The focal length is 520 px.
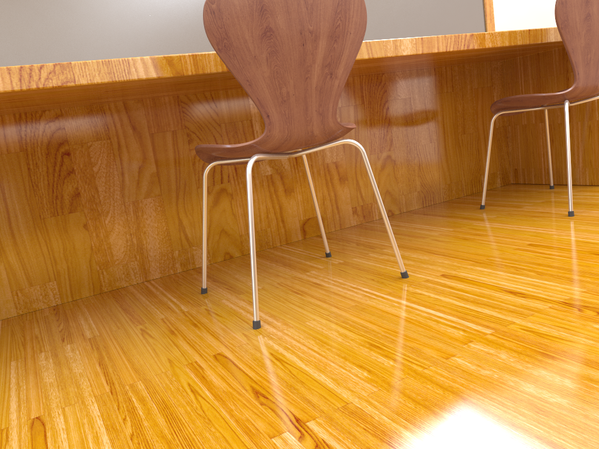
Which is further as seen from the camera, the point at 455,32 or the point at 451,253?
the point at 455,32

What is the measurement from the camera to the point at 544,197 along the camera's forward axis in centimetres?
198

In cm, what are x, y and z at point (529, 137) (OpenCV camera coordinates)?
(101, -38, 227)

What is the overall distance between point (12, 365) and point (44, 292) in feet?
1.42

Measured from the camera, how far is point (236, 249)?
1783mm

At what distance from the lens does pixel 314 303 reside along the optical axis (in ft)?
3.94

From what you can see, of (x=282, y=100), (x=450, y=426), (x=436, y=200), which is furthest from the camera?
(x=436, y=200)

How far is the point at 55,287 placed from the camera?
1521 mm

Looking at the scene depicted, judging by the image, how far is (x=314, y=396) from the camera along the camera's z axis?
31.1 inches

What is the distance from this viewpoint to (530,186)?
228 centimetres

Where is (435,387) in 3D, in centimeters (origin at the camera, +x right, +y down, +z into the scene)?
(20, 24, 76)

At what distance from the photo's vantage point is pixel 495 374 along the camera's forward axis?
772 mm

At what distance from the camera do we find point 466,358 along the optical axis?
32.9 inches

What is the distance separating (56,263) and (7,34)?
657 mm

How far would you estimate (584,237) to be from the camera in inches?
55.0

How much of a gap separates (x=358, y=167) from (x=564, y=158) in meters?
0.89

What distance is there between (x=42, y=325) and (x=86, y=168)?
47 cm

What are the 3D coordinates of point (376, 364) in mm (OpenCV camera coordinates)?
(128, 232, 860)

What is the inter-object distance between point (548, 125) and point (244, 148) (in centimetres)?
145

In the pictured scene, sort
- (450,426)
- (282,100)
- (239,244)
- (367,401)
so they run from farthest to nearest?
(239,244)
(282,100)
(367,401)
(450,426)

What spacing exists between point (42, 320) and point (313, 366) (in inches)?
34.7

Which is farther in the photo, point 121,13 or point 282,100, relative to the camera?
point 121,13

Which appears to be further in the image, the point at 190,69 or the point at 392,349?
the point at 190,69
